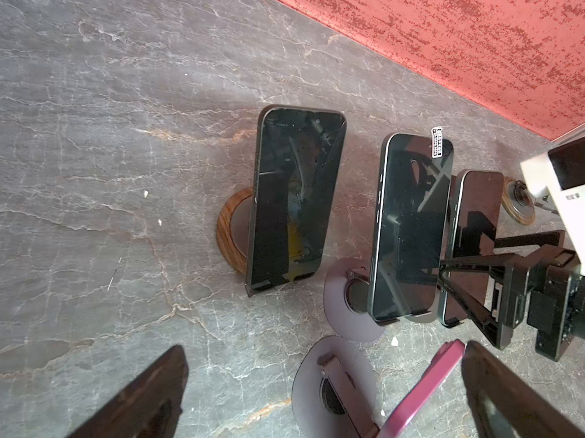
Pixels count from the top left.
[request] Work out how far left or right the pink phone near (424, 395) is from the claw.
1. 0.052 m to the left
2. 0.052 m to the right
[reply] 2
[request] How far must the end effector move forward until its tips are level with the pink phone near (424, 395)?
1. 0.046 m
2. 0.022 m
[reply] 2
